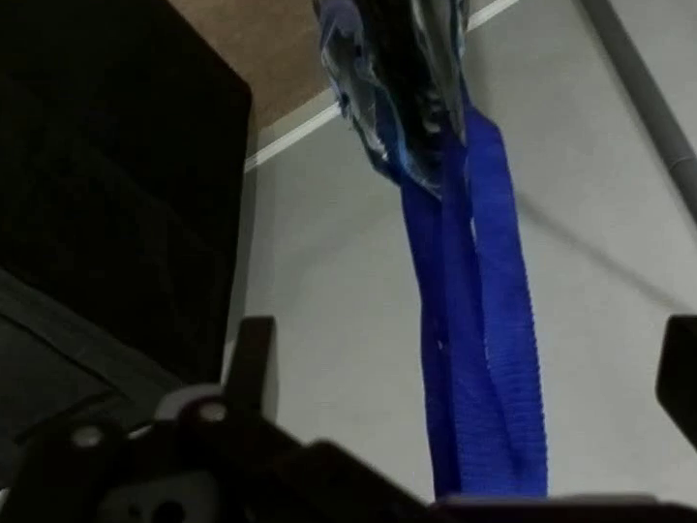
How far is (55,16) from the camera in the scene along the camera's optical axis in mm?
1014

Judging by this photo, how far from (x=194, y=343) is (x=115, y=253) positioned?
0.525 feet

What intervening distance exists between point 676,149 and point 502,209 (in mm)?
338

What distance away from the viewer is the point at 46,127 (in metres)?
0.910

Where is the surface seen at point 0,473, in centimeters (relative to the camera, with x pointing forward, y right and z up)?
(110.2, -54.6, -33.3)

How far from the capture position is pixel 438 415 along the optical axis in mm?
365

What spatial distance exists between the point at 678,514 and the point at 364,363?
0.898m

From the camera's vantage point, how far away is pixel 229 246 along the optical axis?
1132mm

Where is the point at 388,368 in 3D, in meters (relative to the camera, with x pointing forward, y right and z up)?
(0.951, 0.054, -0.144)

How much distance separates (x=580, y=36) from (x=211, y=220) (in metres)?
0.633

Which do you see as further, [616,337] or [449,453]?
[616,337]

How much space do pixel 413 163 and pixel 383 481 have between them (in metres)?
0.418

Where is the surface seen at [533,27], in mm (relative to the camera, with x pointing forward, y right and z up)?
(1177, 303, 383)

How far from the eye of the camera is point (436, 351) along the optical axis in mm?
388

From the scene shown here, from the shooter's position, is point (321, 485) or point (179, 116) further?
point (179, 116)

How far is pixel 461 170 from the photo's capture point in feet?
1.483

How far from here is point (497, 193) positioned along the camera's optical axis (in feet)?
1.412

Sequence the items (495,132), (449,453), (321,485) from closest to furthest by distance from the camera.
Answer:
(321,485), (449,453), (495,132)

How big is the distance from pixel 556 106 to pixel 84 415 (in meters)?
0.820

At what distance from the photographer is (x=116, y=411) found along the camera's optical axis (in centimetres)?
100.5

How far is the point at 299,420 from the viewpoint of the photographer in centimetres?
100.2

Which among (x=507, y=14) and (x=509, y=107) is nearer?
(x=509, y=107)

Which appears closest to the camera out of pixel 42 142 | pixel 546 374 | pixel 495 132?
pixel 495 132
